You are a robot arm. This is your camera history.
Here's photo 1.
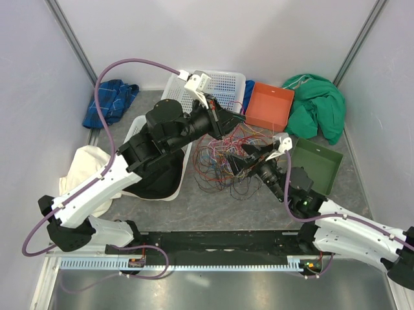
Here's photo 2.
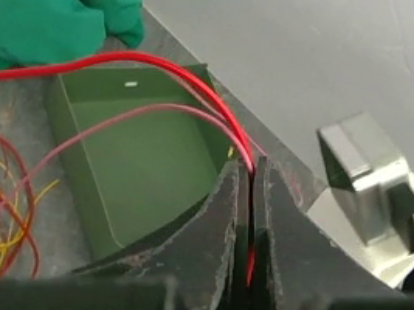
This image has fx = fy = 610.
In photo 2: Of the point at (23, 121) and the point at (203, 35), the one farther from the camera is the point at (203, 35).
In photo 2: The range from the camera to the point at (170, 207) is 0.677 meters.
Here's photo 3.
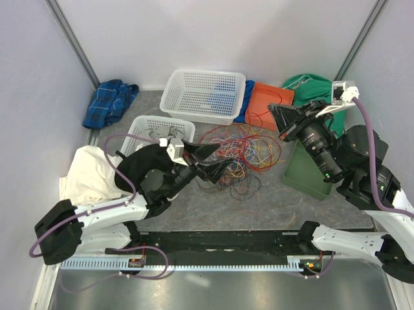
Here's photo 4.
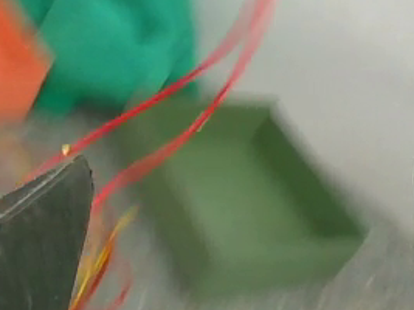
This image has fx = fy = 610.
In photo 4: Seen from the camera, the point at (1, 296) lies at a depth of 0.103 meters.
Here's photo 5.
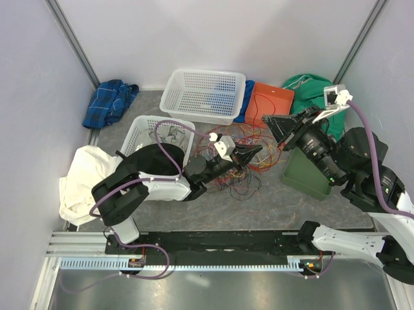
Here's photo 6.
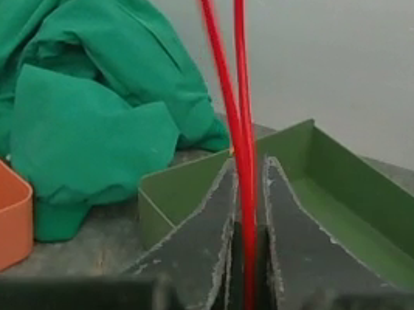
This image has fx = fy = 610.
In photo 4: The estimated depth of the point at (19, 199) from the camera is 0.116 meters.
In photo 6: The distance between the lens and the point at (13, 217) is 0.457 meters.
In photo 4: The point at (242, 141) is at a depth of 0.701 meters.
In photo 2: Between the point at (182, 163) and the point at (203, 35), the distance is 0.220 meters.
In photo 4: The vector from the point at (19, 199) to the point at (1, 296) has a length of 0.020 meters.
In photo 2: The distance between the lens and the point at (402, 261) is 0.242 meters.
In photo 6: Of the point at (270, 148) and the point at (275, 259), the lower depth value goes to the point at (275, 259).
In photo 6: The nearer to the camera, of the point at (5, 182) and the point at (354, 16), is the point at (5, 182).
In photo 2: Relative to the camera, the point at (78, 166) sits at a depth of 0.606 meters.
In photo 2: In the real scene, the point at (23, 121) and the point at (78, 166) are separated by 0.087 meters, point to point.
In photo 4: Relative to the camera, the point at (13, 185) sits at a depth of 0.532 meters.
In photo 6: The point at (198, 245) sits 0.092 meters from the camera.
